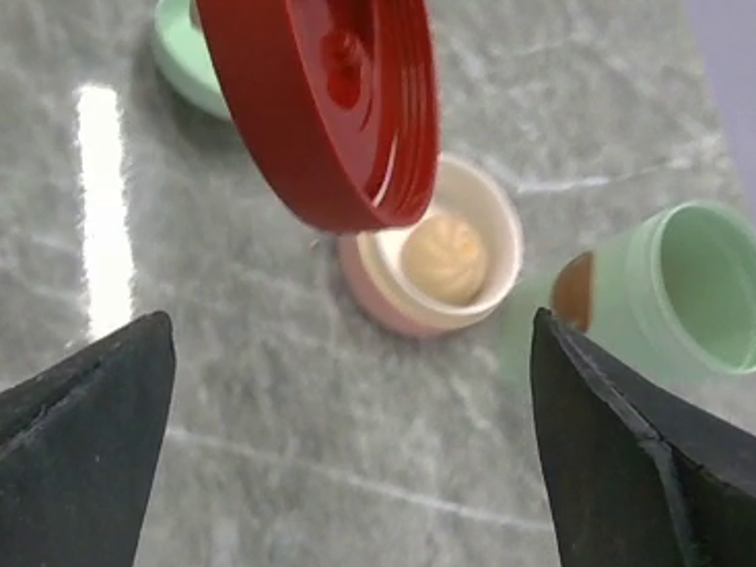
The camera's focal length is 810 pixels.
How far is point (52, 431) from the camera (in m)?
0.096
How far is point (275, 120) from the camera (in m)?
0.165
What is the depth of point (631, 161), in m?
0.702
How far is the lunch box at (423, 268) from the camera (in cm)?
55.5
